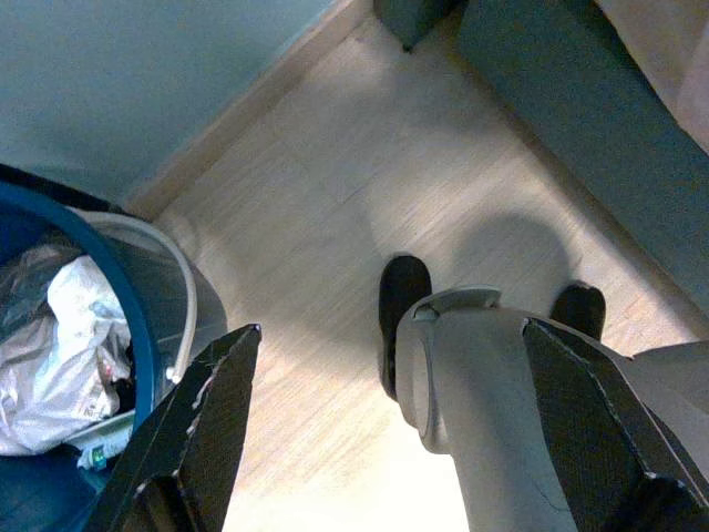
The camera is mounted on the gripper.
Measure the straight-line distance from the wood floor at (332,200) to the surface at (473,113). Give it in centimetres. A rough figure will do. 23 cm.
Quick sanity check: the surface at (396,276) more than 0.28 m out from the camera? Yes.
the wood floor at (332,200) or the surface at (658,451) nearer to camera The surface at (658,451).
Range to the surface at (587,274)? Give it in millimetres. 615 mm.
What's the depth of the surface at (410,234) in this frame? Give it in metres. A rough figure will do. 0.63 m.
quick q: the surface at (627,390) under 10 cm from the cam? Yes.
